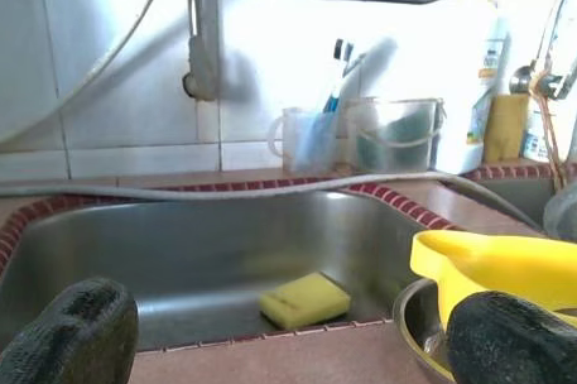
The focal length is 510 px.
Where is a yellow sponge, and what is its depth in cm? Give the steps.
Position in the image: (304, 301)
Edge pixels: (265, 318), (342, 289)
Size in pixels = √((342 − 265)² + (318 − 289)²) = 82 px
Actual size ≈ 10.4 cm
Distance from the camera = focal length × actual size / size in pixels = 510 × 10.4 / 82 = 64.7 cm
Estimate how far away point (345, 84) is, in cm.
68.0
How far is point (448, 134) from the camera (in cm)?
65.0
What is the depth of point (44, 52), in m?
0.570
